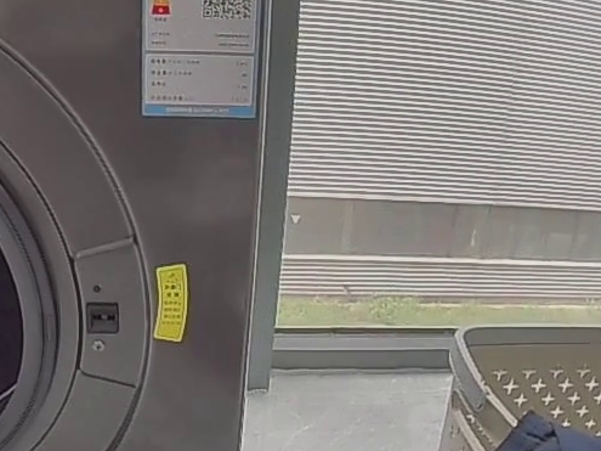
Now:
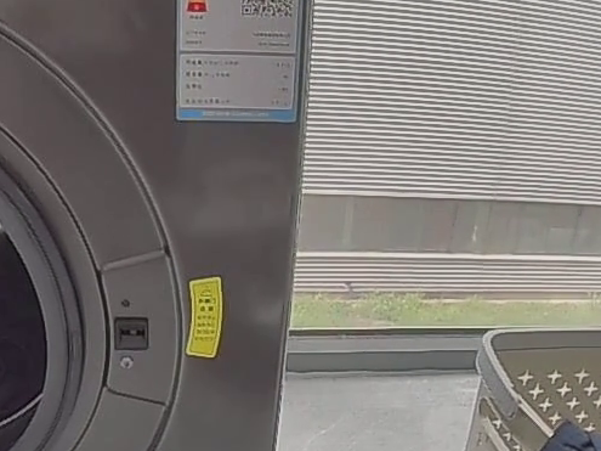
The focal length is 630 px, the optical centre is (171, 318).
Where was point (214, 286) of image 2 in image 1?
[179, 272]
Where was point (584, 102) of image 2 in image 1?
[571, 105]
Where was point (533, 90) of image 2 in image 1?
[520, 93]
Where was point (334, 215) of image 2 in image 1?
[333, 219]
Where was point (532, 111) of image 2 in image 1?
[518, 113]
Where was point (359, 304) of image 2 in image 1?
[357, 307]
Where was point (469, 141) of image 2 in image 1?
[455, 143]
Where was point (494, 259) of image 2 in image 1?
[481, 260]
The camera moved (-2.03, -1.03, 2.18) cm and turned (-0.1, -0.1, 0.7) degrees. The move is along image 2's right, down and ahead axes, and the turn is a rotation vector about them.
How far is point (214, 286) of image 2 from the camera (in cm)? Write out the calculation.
Match in image 1: (179, 272)
Lens distortion: small
Corrected for the turn = (179, 272) rotated by (0.1, 0.1, -0.7) degrees = (180, 271)
Shift in x = 180 − 214 = -34 px
Pixels from centre = 180 − 171 = 9 px
Depth = (focal length × move right − pixels from centre × move ahead) ÷ shift = (630 × (-2.03) − 9 × 2.18) ÷ (-34) = (-1278.9 − 19.62) ÷ (-34) = -1298.52 ÷ (-34) = 38.2 cm
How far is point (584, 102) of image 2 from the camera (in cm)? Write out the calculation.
Match in image 1: (571, 105)
Lens distortion: too large to triangulate
Depth by eye ≈ 109.6 cm
